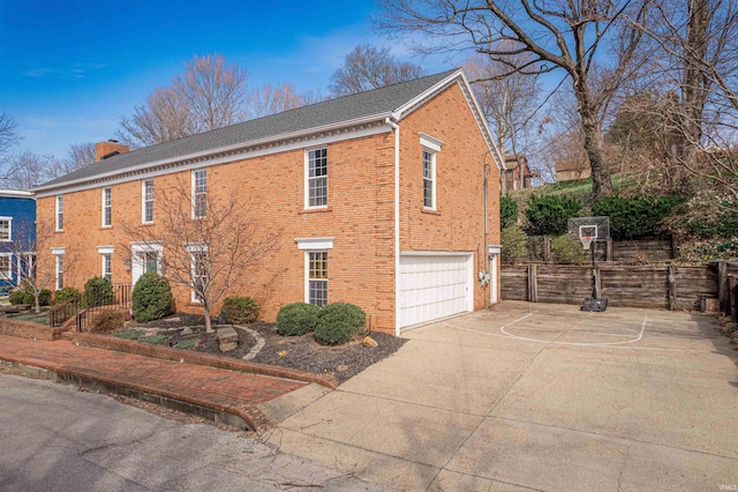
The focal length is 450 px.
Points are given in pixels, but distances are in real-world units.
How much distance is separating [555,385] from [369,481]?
4.18 metres

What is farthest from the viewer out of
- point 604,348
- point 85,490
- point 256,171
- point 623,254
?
point 623,254

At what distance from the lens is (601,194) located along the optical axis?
73.9 feet

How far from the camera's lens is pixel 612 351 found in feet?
31.4

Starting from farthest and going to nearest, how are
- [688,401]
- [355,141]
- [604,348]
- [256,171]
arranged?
[256,171], [355,141], [604,348], [688,401]

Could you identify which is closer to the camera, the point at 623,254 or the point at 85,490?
the point at 85,490

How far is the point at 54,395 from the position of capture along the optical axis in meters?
8.52

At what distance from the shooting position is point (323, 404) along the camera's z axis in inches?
284

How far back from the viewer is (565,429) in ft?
19.6

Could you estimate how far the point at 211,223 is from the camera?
12617 mm

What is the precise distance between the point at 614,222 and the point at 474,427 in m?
15.9

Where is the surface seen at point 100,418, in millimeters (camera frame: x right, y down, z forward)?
(-4239, 2726, 7062)

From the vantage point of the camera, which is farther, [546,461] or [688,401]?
[688,401]

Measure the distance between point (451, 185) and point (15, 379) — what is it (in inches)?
490

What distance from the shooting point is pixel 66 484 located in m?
4.86

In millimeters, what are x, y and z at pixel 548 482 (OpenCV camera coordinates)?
(1889, 2485, 4707)

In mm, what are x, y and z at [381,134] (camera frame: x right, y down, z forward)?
(314, -2886, 11586)

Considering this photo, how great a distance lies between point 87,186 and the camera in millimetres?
20359

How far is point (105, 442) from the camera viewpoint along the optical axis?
6.05 meters

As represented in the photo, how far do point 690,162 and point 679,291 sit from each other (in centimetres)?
612

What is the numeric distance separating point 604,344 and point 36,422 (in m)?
11.0

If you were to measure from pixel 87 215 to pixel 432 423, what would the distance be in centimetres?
2004

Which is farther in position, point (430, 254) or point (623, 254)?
point (623, 254)
